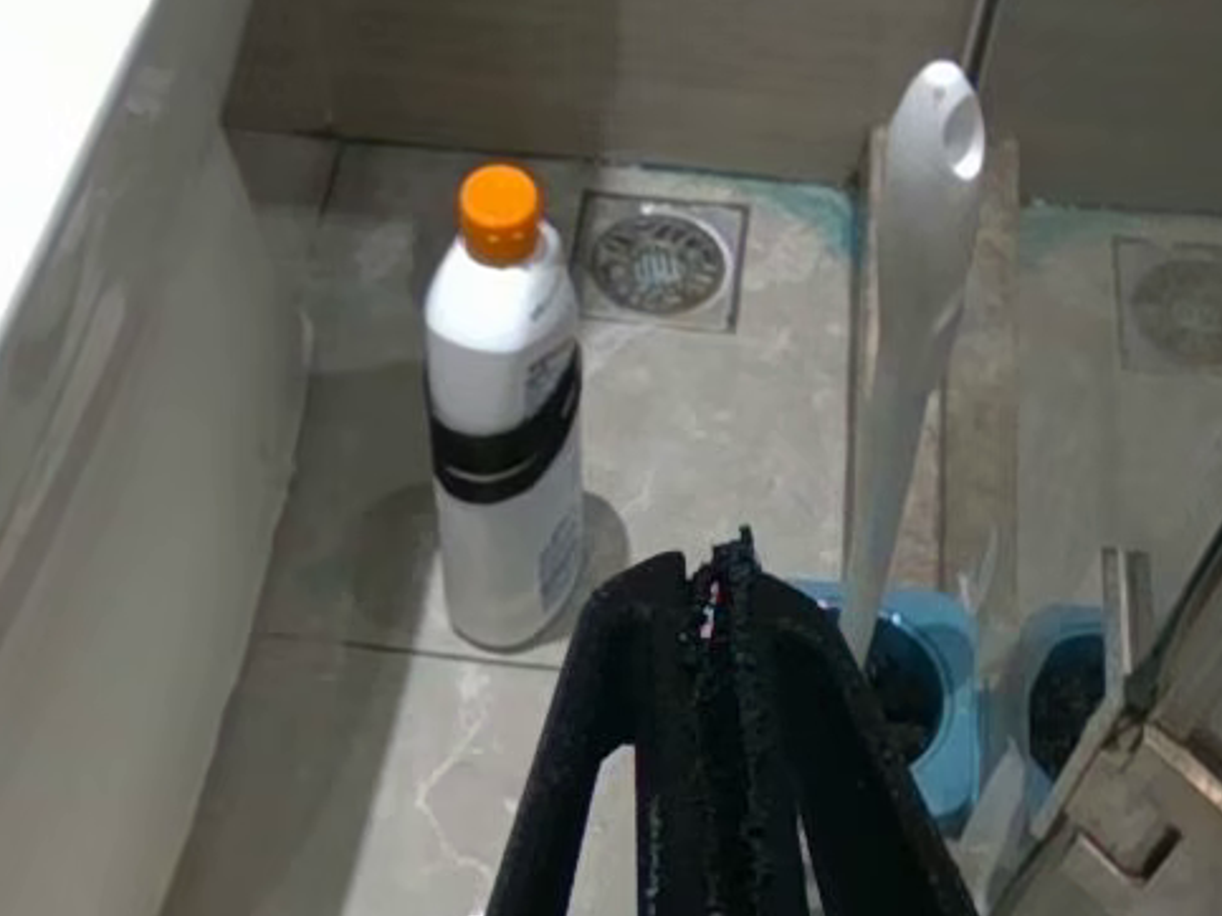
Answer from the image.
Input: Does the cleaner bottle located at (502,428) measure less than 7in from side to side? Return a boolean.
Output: true
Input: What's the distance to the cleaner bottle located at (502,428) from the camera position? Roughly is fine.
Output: 69cm
